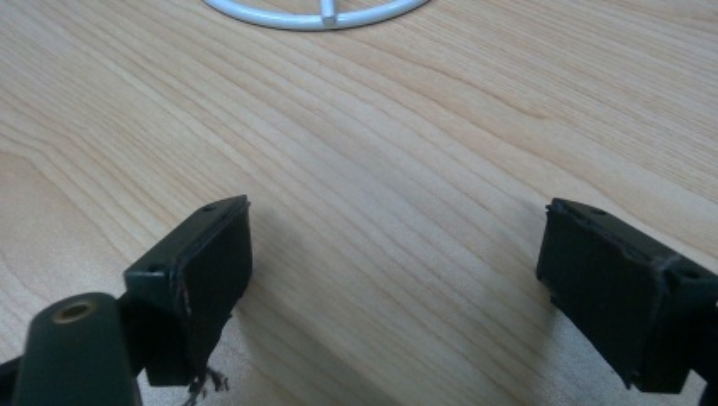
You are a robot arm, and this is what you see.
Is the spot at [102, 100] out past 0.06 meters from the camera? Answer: yes
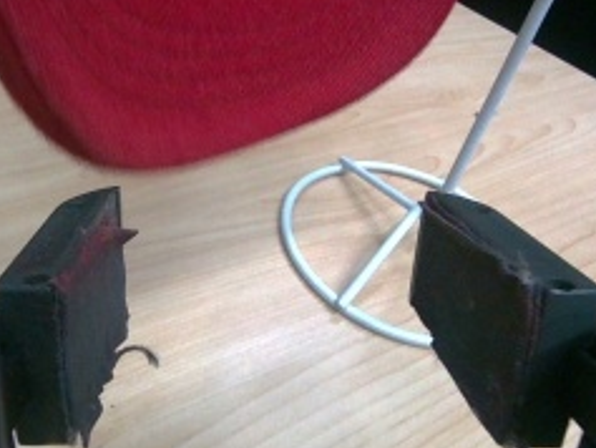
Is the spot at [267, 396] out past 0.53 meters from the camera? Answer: no
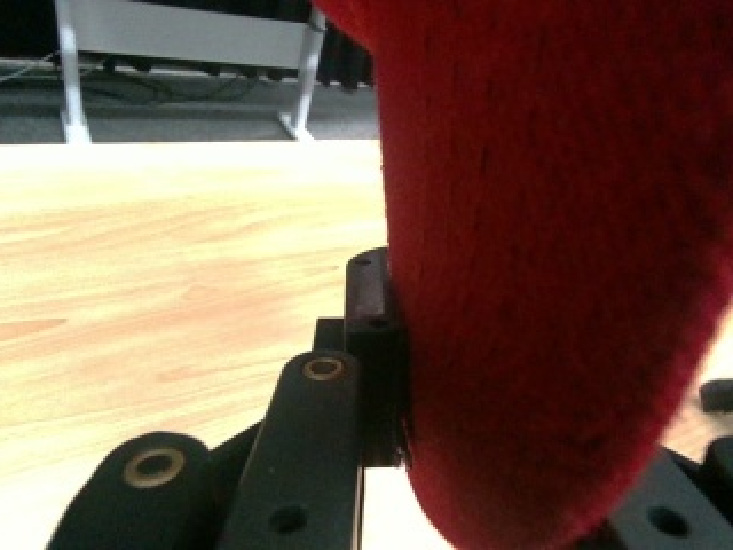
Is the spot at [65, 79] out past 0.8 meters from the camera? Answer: yes
